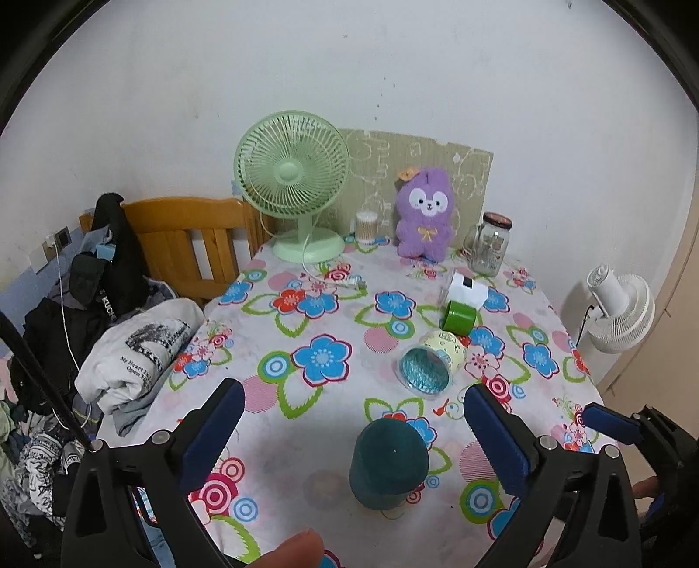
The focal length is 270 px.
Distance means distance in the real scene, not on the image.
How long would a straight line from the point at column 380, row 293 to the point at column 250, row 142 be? 37.3 centimetres.
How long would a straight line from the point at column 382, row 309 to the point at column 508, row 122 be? 56.9 centimetres.
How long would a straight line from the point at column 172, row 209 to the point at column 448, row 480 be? 91.5 centimetres.
